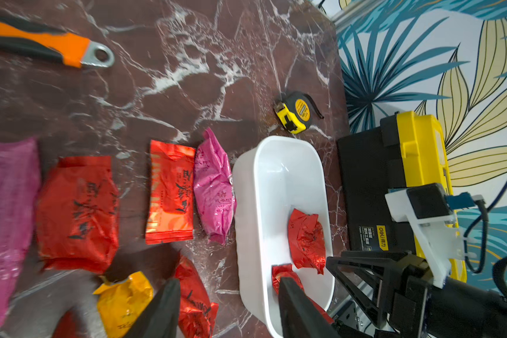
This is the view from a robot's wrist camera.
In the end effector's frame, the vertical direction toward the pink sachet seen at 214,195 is down.
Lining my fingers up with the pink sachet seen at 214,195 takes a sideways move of 1.5 cm to the left.
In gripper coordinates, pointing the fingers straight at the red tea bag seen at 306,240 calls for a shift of 12.9 cm to the right and 14.9 cm down.
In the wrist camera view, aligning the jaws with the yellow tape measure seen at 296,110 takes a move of 12.7 cm to the right and 2.4 cm up.
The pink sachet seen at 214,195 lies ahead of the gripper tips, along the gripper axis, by 12.9 cm.
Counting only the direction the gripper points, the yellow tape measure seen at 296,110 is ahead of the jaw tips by 31.3 cm.
